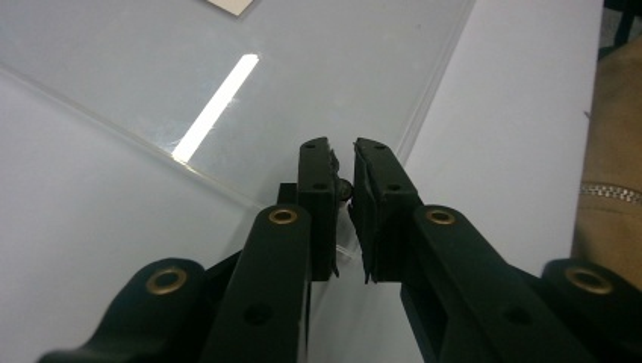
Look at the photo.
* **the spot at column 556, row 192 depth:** 133 mm
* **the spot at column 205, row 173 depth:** 113 mm
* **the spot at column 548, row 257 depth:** 121 mm
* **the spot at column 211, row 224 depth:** 106 mm
